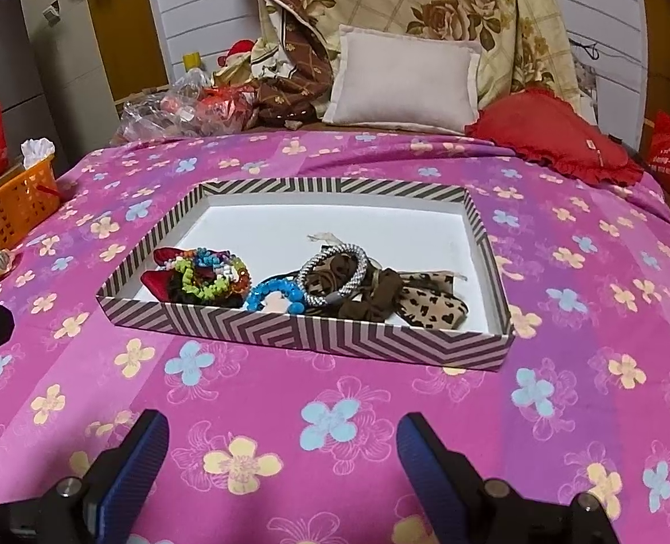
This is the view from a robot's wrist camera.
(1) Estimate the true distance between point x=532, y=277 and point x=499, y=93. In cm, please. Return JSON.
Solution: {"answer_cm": 78.8}
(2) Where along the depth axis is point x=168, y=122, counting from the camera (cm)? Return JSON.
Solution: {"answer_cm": 93.0}
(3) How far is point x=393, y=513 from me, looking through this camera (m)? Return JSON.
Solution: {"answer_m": 0.150}
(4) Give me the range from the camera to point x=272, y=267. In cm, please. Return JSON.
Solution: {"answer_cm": 32.2}
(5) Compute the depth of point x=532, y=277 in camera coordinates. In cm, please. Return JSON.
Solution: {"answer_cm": 30.3}
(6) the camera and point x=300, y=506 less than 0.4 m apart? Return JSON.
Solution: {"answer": true}
